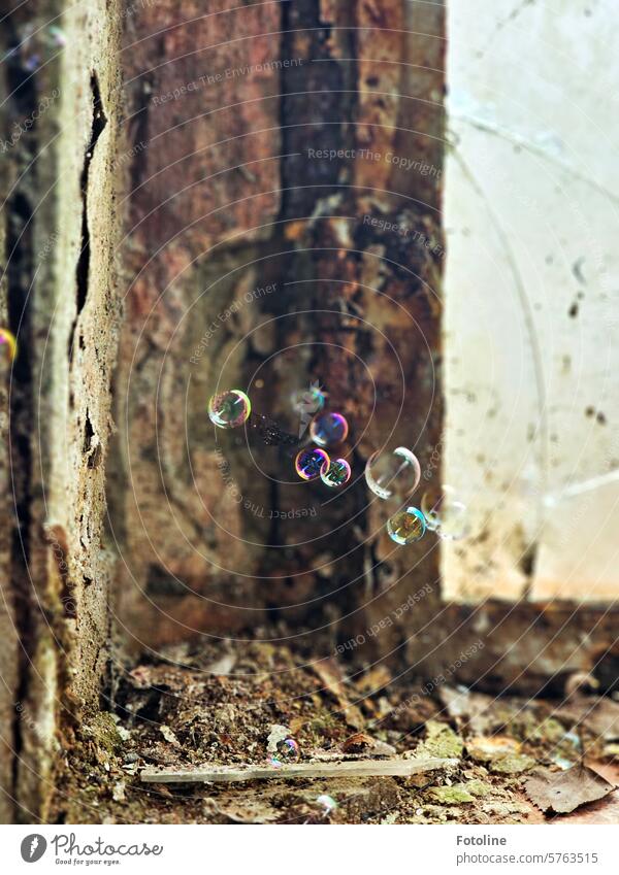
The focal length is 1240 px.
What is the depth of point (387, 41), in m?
0.60
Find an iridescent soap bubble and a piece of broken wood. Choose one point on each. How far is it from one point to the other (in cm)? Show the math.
Iridescent soap bubble: at (393, 473), depth ≈ 60.0 cm
Piece of broken wood: at (295, 770), depth ≈ 49.6 cm
Gap across the image ≈ 12.5 cm
Depth gap = 60.0 - 49.6 = 10.4 cm
Total distance = √(gap across the image² + depth gap²) = √(12.5² + 10.4²) = 16.3 cm
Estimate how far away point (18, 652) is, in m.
0.45
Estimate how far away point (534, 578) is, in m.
0.62
